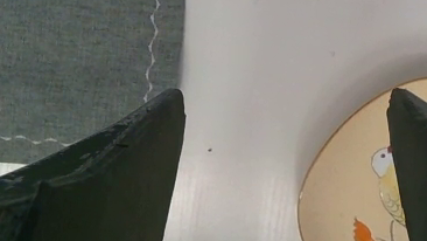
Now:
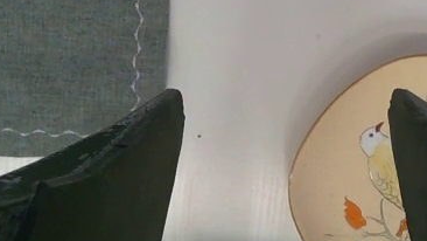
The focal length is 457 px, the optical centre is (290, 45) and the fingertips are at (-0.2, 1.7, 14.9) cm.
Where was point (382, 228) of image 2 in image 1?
out of view
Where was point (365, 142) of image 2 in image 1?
[377, 162]
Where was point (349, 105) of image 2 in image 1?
[362, 125]
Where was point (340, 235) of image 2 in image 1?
out of view
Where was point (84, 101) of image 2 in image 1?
[97, 111]
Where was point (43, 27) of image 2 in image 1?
[59, 36]
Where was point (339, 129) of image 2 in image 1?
[351, 149]
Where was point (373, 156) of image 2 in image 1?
[385, 177]
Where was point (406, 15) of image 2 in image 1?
[423, 35]
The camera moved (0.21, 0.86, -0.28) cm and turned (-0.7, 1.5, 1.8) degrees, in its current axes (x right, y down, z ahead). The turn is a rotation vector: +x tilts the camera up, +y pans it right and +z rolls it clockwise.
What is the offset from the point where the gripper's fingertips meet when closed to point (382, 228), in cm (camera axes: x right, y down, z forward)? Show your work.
Same point in image 1: out of view, so can't triangulate
Depth by eye: about 36.7 cm
Right of the camera = (x - centre x) * depth / focal length = (382 - 290) * 36.7 / 457 = 7.4 cm
Down from the camera = (y - centre y) * depth / focal length = (228 - 45) * 36.7 / 457 = 14.7 cm
From the fingertips = (right, down, depth) - fingertips = (7.4, 14.7, 36.7) - (-0.2, 1.7, 14.9) = (7.6, 13.0, 21.8) cm
Between the fingers? no
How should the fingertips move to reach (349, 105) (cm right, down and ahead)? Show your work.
Same point in image 1: (362, 125)
Lens distortion: small
Corrected for the turn = (362, 125) rotated by (0.7, -1.5, -1.8) degrees = (352, 117)
Parallax in y = 117 - 105 = 12 px
Pixels from centre = 117 - 45 = 72 px
Depth = (focal length * move down - pixels from centre * move ahead) / parallax = (457 * 0.86 - 72 * (-0.28)) / 12 = (393.02 - (-20.16)) / 12 = 413.18 / 12 = 34.4 cm
Right of the camera = (x - centre x) * depth / focal length = (349 - 290) * 34.4 / 457 = 4.4 cm
Down from the camera = (y - centre y) * depth / focal length = (105 - 45) * 34.4 / 457 = 4.5 cm
From the fingertips = (right, down, depth) - fingertips = (4.4, 4.5, 34.4) - (-0.2, 1.7, 14.9) = (4.6, 2.8, 19.5) cm
Between the fingers? no
